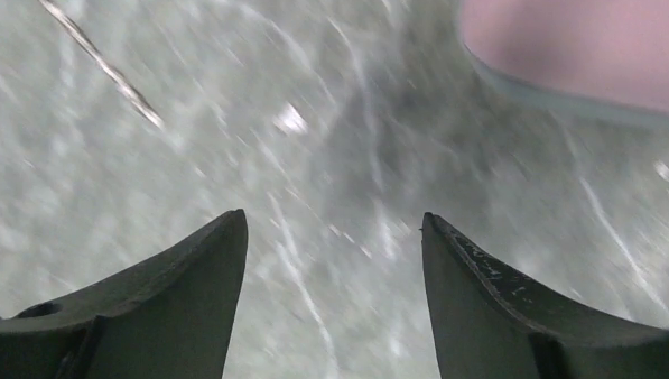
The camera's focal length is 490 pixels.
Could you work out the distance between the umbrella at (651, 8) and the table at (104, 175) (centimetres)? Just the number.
24
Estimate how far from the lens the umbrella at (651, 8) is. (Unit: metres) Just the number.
0.15
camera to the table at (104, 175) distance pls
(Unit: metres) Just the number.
0.24
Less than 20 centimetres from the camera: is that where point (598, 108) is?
Yep.
